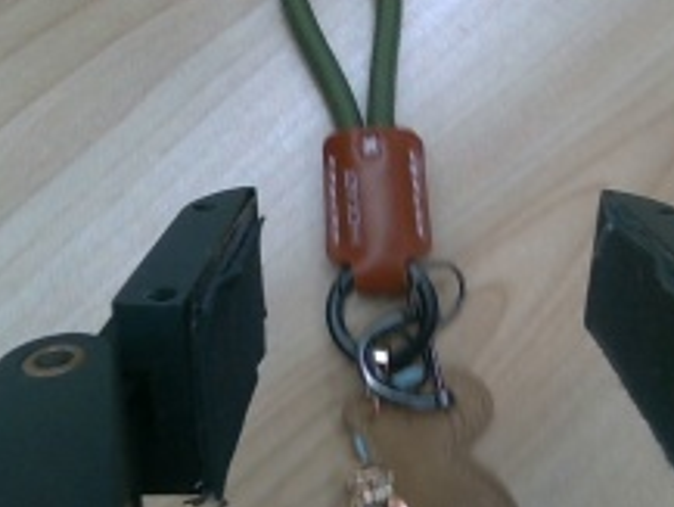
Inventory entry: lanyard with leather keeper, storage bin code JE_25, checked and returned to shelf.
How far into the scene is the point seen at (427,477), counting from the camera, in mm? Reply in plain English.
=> The depth at the point seen at (427,477) is 162 mm.
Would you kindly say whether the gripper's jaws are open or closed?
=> The gripper's jaws are open.
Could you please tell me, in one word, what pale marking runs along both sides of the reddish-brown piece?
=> Stitching
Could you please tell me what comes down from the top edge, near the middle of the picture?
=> A looped green cord
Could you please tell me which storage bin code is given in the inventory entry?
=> JE_25
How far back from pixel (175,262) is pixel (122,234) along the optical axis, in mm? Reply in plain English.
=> Relative to the camera, pixel (122,234) is deeper than pixel (175,262) by 86 mm.
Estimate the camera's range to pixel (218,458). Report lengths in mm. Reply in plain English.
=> Pixel (218,458) appears at a camera distance of 88 mm.
